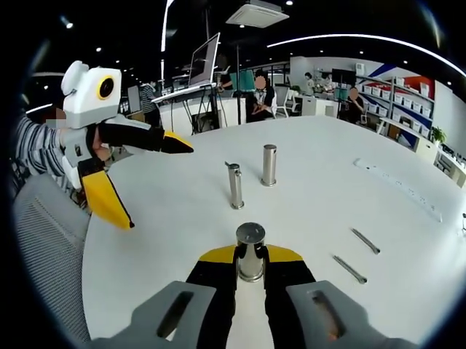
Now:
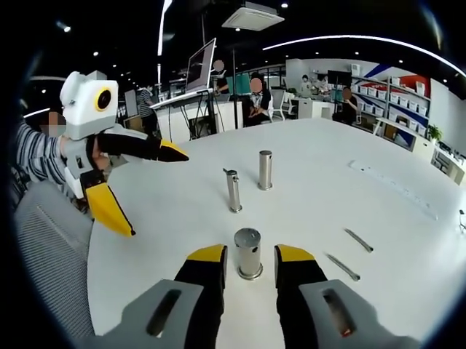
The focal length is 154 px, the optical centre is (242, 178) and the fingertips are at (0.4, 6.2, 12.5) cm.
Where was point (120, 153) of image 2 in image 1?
[122, 144]
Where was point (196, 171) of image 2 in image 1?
[199, 166]
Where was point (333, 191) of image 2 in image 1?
[338, 189]
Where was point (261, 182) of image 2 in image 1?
[264, 177]
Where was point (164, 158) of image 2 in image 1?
[168, 149]
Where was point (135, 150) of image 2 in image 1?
[138, 142]
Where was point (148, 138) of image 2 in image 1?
[151, 128]
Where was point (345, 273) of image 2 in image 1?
[351, 275]
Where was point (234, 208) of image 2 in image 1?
[235, 204]
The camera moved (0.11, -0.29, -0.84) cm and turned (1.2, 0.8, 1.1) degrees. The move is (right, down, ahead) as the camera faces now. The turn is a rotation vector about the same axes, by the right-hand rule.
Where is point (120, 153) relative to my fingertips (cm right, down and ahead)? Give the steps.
Match in image 1: (122, 144)
Lens distortion: too large to triangulate
Estimated depth ≈ 15.7 cm
Right of the camera ≈ -16.5 cm
Down from the camera ≈ -3.4 cm
Offset = (right, down, depth) - fingertips = (-16.5, -3.4, 15.7) - (0.4, 6.2, 12.5) = (-16.9, -9.6, 3.2) cm
Between the fingers? no
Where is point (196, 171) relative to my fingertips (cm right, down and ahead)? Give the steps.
Match in image 1: (199, 166)
Lens distortion: small
Without the rotation = (199, 166) rotated by (-1.2, -0.8, -1.1) degrees = (197, 170)
Parallax in x = 197 - 196 = 1 px, too small to triangulate
Estimated depth ≈ 33.1 cm
Right of the camera ≈ -10.1 cm
Down from the camera ≈ -1.6 cm
Offset = (right, down, depth) - fingertips = (-10.1, -1.6, 33.1) - (0.4, 6.2, 12.5) = (-10.5, -7.8, 20.6) cm
Between the fingers? no
